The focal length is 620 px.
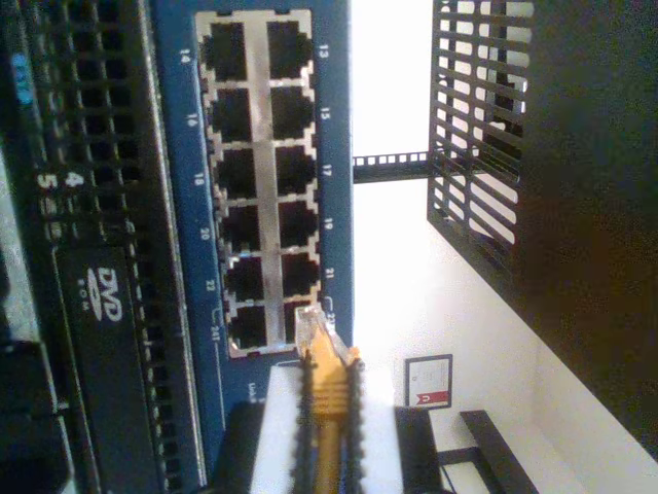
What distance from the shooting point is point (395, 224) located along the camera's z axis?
147.59 inches

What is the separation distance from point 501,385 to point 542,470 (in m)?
0.652

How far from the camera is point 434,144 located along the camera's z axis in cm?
60.2

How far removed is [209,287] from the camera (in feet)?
0.526

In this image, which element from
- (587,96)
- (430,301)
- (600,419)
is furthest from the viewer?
(430,301)

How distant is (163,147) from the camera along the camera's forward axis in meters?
0.140

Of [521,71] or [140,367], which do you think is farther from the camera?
[521,71]

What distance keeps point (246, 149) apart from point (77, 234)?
4.2 cm

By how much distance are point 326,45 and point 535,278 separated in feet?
0.972

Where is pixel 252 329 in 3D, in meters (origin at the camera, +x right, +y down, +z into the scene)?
(-0.023, 0.023, 0.168)

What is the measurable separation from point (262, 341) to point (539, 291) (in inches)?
10.78

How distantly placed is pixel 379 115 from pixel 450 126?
1.116m

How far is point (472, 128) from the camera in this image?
49.2cm

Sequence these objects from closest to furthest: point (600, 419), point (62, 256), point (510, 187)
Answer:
point (62, 256), point (510, 187), point (600, 419)

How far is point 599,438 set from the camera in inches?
149.02

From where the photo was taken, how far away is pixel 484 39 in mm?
447

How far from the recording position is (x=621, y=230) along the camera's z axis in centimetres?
30.6

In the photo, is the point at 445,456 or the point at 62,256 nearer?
the point at 62,256

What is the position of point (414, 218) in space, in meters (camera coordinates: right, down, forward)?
(0.471, -0.157, 3.765)

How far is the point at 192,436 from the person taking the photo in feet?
0.539

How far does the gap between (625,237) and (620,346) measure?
0.184ft

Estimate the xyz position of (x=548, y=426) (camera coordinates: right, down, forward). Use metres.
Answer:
(1.494, 1.281, 4.447)

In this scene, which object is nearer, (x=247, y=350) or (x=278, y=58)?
(x=278, y=58)
